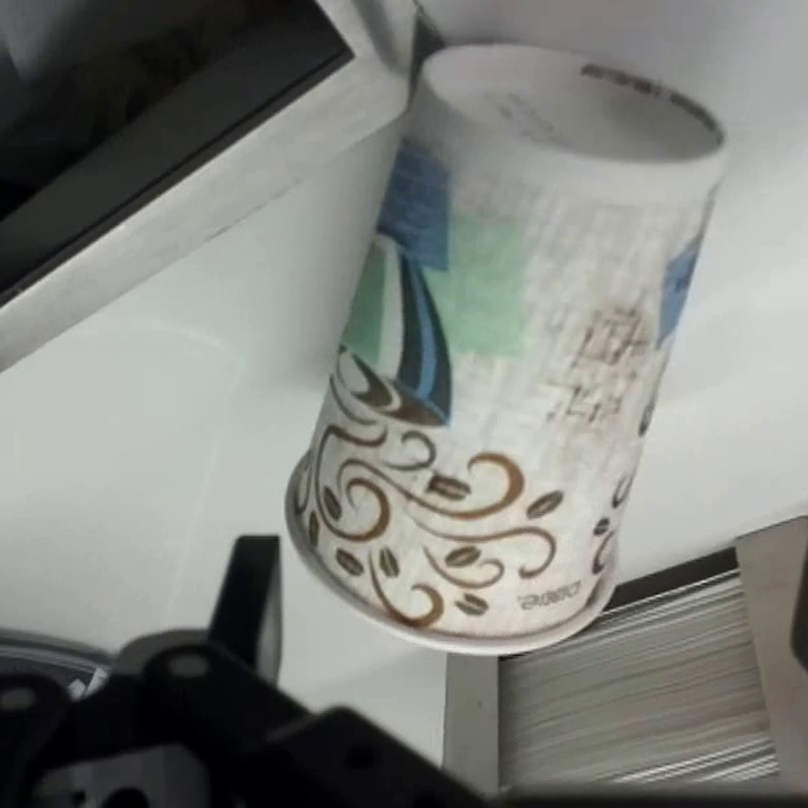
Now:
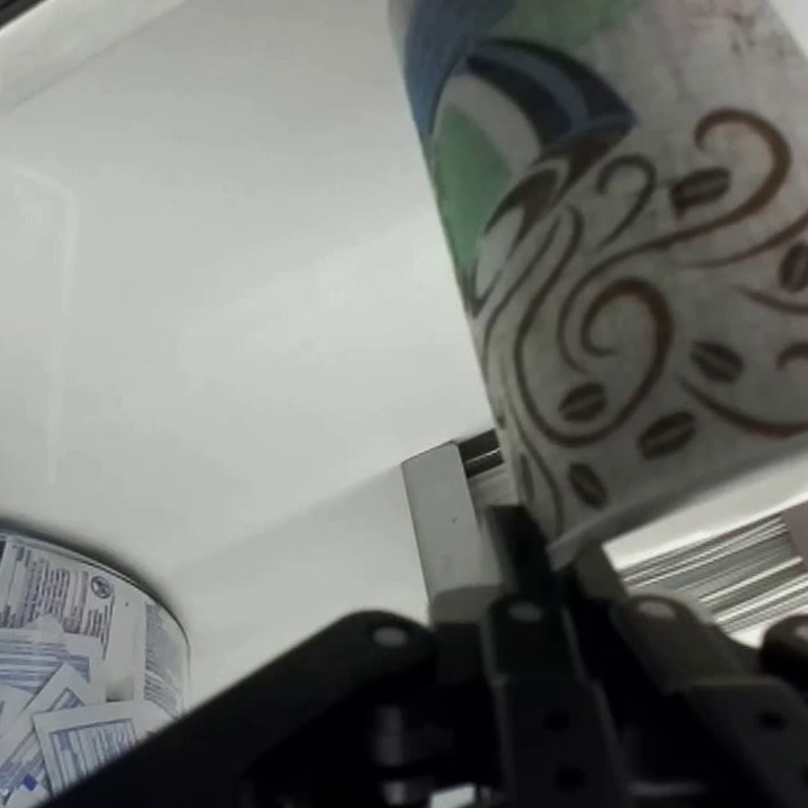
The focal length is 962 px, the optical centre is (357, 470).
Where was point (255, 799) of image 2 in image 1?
on the gripper
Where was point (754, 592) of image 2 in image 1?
out of view
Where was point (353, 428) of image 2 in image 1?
hidden
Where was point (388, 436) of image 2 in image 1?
hidden
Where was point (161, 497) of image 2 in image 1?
hidden
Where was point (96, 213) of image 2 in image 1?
[134, 416]
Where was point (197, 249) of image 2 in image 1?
[222, 446]
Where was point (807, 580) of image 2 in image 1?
out of view
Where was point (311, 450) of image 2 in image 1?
[358, 619]
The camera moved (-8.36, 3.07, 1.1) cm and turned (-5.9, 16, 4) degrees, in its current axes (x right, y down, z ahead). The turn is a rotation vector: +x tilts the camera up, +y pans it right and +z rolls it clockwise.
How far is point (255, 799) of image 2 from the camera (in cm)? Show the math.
In image 1: it moves with the camera, so can't triangulate
Depth by eye ~ 9.6 cm
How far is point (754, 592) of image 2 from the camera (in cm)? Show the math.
In image 1: out of view, so can't triangulate
Depth by eye ~ 27.9 cm
